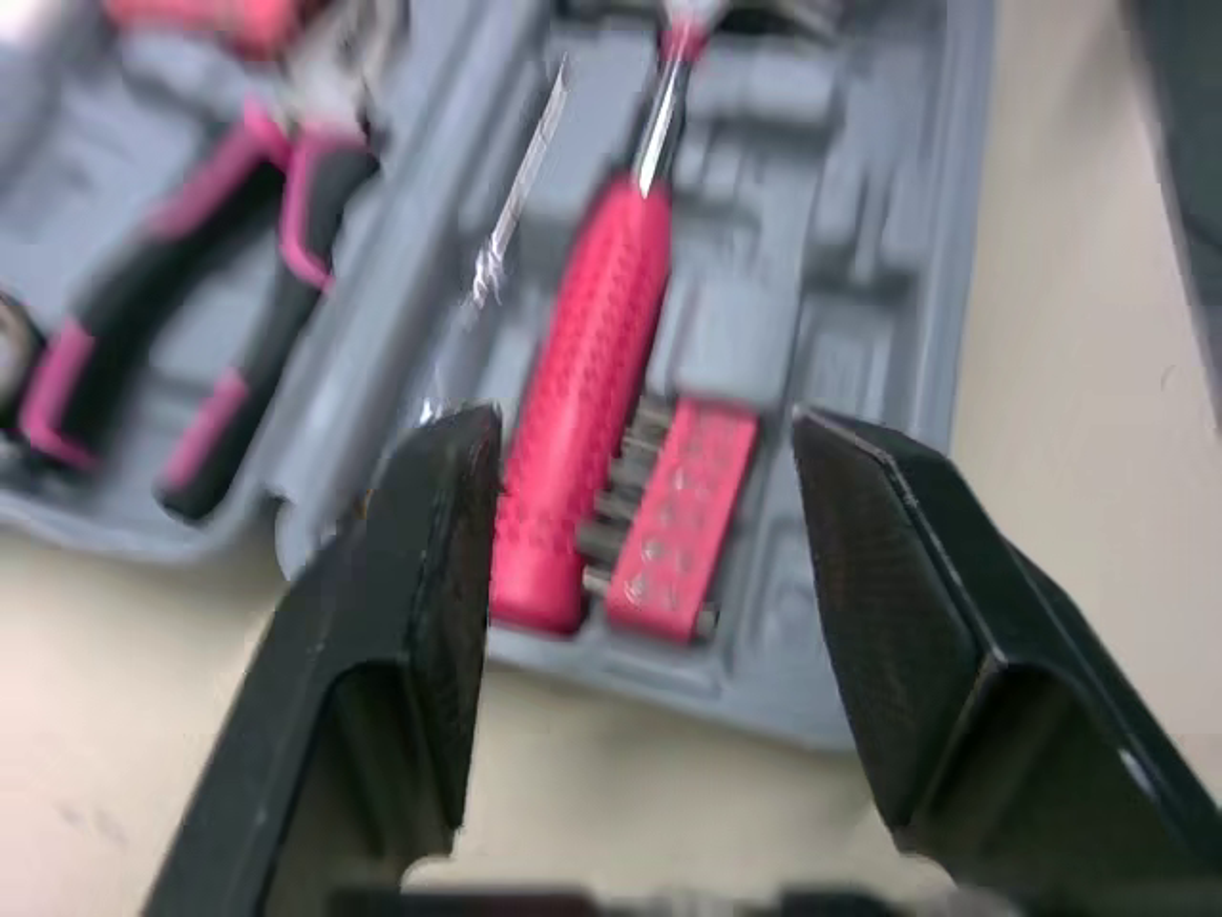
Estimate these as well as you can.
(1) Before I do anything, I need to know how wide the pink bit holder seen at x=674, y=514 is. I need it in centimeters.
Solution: approximately 1.7 centimeters
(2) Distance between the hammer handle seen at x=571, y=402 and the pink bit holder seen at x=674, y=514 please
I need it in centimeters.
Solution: approximately 3.4 centimeters
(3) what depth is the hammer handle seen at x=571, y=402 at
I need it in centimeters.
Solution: approximately 16.1 centimeters
